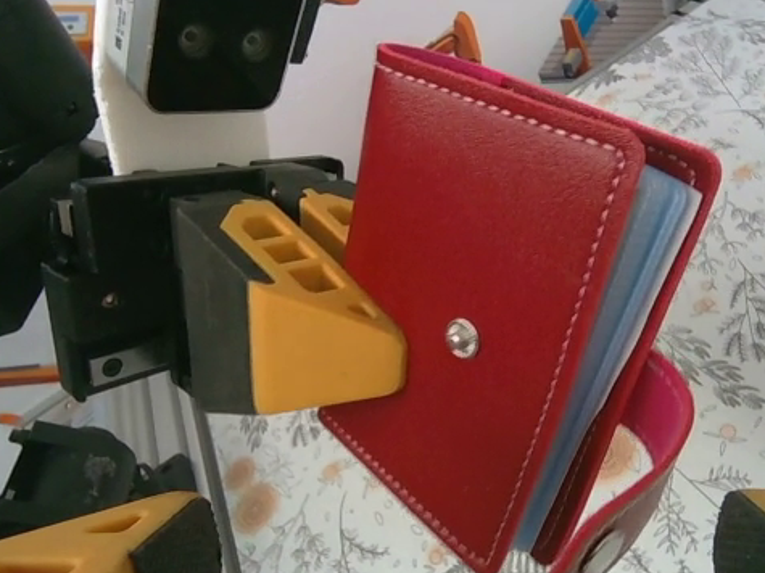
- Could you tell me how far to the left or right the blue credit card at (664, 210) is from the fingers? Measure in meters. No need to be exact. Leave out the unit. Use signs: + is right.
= 0.03
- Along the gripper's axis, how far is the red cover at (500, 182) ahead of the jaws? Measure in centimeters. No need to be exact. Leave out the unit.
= 5
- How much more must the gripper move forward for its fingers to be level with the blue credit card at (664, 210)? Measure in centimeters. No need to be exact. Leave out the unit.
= 4
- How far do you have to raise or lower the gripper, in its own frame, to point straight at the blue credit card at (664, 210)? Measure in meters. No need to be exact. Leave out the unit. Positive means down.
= -0.04
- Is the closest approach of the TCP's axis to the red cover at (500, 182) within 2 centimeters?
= No
